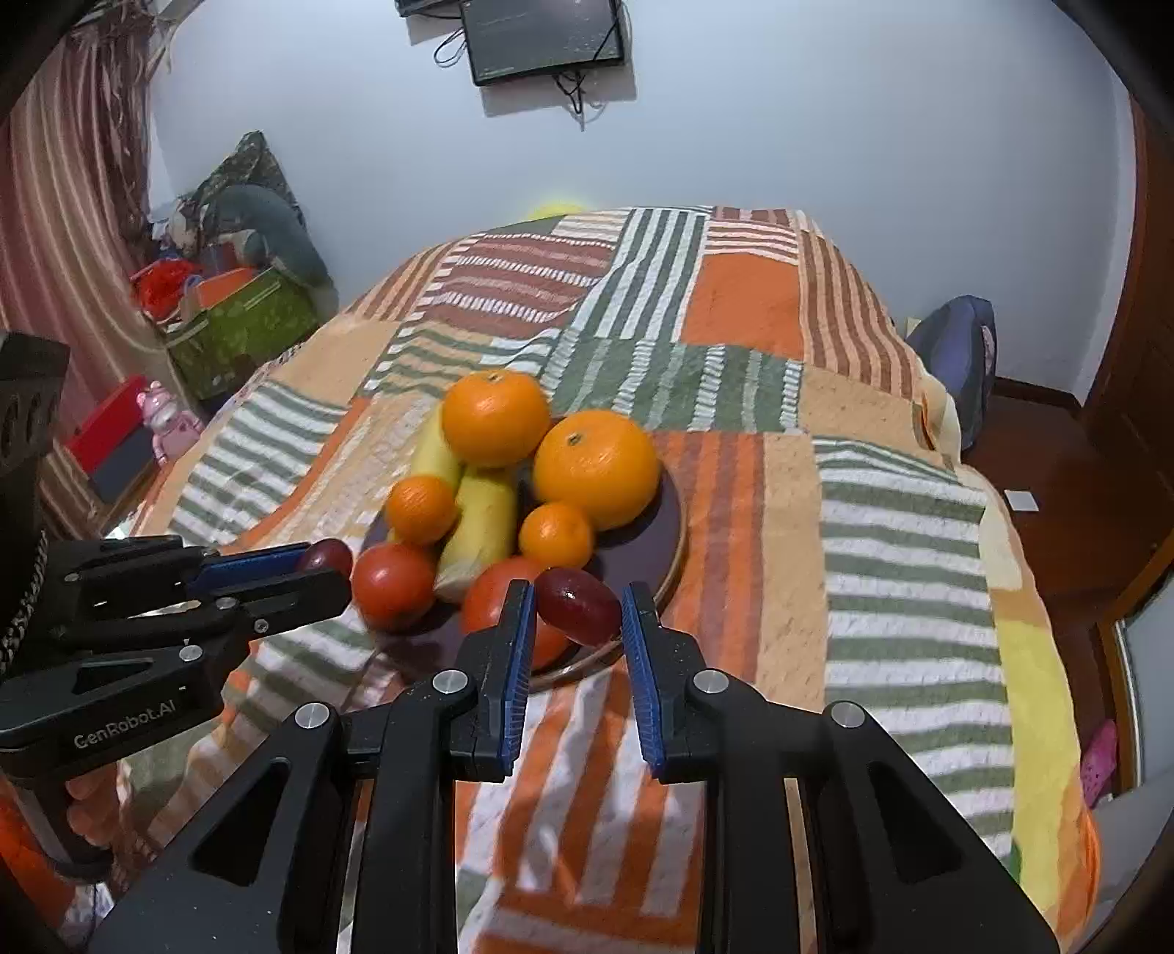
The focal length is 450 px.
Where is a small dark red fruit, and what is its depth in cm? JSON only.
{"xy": [572, 601], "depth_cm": 12.2}
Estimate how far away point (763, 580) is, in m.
0.209
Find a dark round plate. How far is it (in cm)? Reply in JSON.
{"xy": [646, 551], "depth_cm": 22.8}
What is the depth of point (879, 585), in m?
0.197
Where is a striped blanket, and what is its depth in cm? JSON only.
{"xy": [858, 564], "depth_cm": 20.7}
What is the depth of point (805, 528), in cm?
22.7
